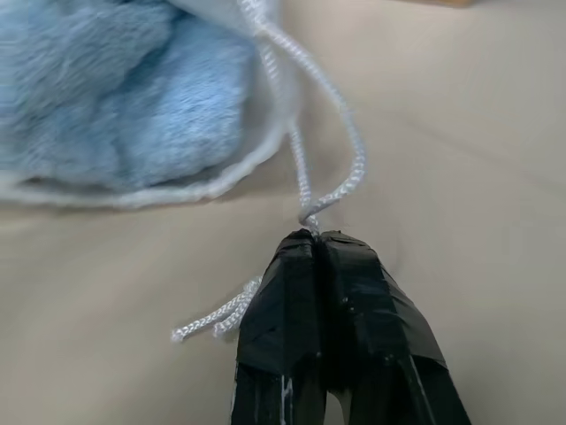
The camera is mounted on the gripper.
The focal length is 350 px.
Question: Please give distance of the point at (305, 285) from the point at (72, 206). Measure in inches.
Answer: 3.6 inches.

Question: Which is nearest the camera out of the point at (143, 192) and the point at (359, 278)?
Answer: The point at (359, 278).

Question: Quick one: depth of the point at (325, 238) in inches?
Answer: 3.4 inches.

